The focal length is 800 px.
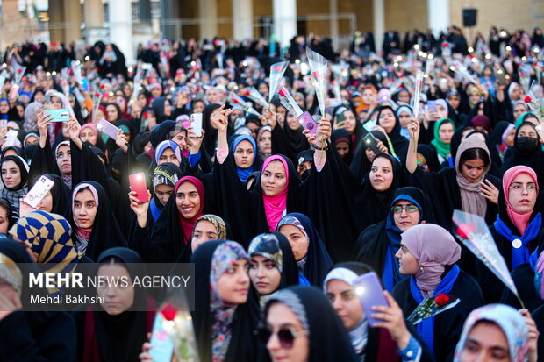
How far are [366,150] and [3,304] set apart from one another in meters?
4.41

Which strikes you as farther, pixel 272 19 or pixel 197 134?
pixel 272 19

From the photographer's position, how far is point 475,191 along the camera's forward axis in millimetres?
6328

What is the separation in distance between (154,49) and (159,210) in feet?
50.4

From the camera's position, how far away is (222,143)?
620 centimetres

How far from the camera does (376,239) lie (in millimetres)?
5340

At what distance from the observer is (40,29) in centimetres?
3484

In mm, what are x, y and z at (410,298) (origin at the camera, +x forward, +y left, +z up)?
(4277, -735, -625)

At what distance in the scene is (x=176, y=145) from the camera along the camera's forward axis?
22.8ft

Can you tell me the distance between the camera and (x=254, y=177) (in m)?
6.50

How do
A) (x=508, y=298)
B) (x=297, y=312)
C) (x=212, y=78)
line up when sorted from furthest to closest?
(x=212, y=78), (x=508, y=298), (x=297, y=312)

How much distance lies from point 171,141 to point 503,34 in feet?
47.4

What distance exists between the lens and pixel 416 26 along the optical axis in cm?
3312

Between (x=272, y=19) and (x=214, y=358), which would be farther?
(x=272, y=19)

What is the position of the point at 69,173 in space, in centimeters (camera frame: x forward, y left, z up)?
(687, 173, 7)

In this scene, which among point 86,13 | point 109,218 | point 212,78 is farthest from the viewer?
point 86,13

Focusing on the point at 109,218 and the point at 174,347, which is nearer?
the point at 174,347

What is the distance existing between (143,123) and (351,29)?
22273mm

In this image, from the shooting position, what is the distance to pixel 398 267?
5109 mm

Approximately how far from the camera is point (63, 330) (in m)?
3.56

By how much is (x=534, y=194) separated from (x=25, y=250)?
3.35 m

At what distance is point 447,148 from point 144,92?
590 centimetres

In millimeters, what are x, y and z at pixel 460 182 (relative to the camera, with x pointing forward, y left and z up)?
(6434, -1506, -14)
